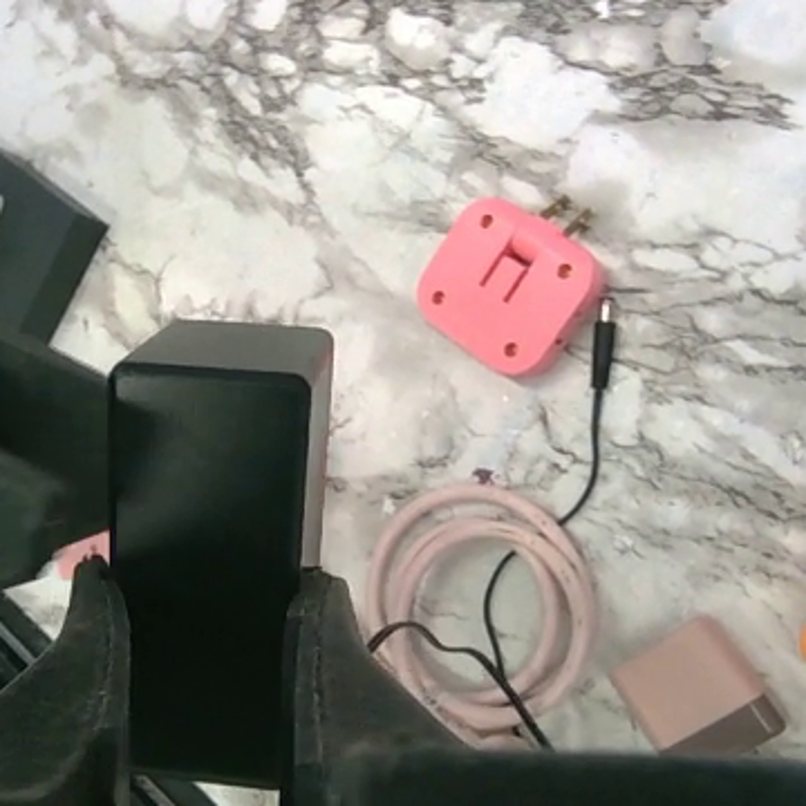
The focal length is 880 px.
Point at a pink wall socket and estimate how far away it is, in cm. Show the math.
Position in the image: (509, 283)
Opposite edges: (463, 348), (554, 226)
Size in pixels = √((554 - 463)² + (348 - 226)²) = 152 px
True size ≈ 5.8 cm
Distance from the camera = focal length × true size / size in pixels = 880 × 5.8 / 152 = 33.6 cm
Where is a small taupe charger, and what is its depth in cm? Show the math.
Position in the image: (695, 690)
Opposite edges: (647, 734), (751, 665)
Size in pixels = √((751 - 647)² + (734 - 665)²) = 125 px
True size ≈ 4.2 cm
Distance from the camera = focal length × true size / size in pixels = 880 × 4.2 / 125 = 29.6 cm
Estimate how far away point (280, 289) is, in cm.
43.4
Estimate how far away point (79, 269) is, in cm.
50.5
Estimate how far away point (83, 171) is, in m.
0.52
